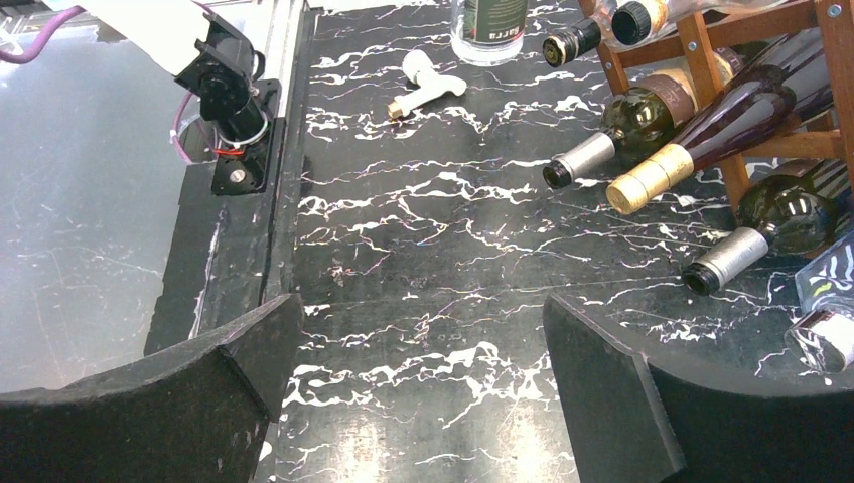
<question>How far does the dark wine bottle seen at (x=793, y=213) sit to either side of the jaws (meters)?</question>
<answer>Probably 0.31 metres right.</answer>
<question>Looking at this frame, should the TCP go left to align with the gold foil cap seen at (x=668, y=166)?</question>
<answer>Nope</answer>
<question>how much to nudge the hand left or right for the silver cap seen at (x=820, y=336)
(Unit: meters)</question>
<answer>Close to 0.24 metres right.</answer>
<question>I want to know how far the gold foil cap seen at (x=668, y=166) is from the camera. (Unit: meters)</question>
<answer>The camera is 0.33 metres from the gold foil cap seen at (x=668, y=166).</answer>
